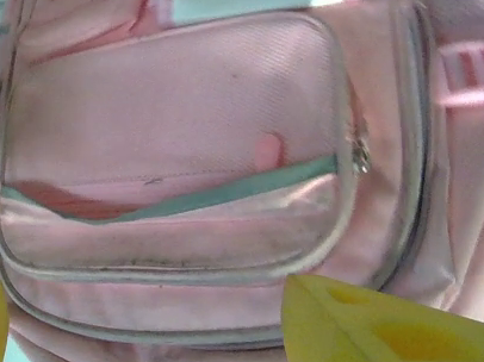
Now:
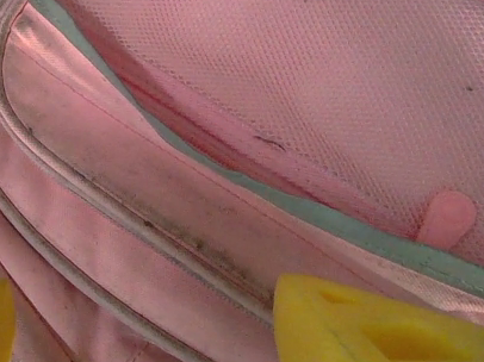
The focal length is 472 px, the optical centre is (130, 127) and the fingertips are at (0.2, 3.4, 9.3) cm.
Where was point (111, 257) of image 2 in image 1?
[113, 307]
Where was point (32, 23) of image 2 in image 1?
[7, 206]
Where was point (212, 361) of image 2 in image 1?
[195, 331]
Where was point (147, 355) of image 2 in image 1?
[164, 358]
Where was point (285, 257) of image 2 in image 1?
[192, 238]
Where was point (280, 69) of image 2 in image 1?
[139, 139]
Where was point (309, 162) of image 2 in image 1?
[177, 177]
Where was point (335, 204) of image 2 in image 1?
[200, 189]
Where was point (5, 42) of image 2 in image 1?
[0, 226]
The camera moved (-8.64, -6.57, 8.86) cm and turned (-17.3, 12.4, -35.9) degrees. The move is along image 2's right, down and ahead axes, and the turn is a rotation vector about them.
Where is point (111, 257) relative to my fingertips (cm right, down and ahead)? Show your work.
Match in image 1: (113, 307)
Lens distortion: small
Without the rotation = (113, 307) rotated by (17.3, -12.4, 35.9) degrees = (-42, 95)
Disparity in y = 95 - 257 = -162 px
Pixels from centre = 95 - 127 = -32 px
Depth = (focal length * move down - pixels from centre * move ahead) / disparity = (472 * (-6.57) - (-32) * 8.86) / (-162) = (-3101.04 - (-283.52)) / (-162) = -2817.52 / (-162) = 17.4 cm
Right of the camera = (x - centre x) * depth / focal length = (111 - 130) * 17.4 / 472 = -0.7 cm
Down from the camera = (y - centre y) * depth / focal length = (257 - 127) * 17.4 / 472 = 4.8 cm
Offset = (right, down, depth) - fingertips = (-0.7, 4.8, 17.4) - (0.2, 3.4, 9.3) = (-0.9, 1.4, 8.1) cm
Between the fingers? no
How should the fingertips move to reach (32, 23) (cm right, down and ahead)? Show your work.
Match in image 1: (7, 206)
Lens distortion: small
Without the rotation = (7, 206) rotated by (17.3, -12.4, 35.9) degrees = (-89, -59)
Disparity in x = -89 - 32 = -121 px
Pixels from centre = -89 - 130 = -219 px
Depth = (focal length * move right - pixels from centre * move ahead) / disparity = (472 * (-8.64) - (-219) * 8.86) / (-121) = (-4078.08 - (-1940.34)) / (-121) = -2137.74 / (-121) = 17.7 cm
Right of the camera = (x - centre x) * depth / focal length = (32 - 130) * 17.7 / 472 = -3.7 cm
Down from the camera = (y - centre y) * depth / focal length = (23 - 127) * 17.7 / 472 = -3.9 cm
Offset = (right, down, depth) - fingertips = (-3.7, -3.9, 17.7) - (0.2, 3.4, 9.3) = (-3.9, -7.3, 8.4) cm
Between the fingers? no
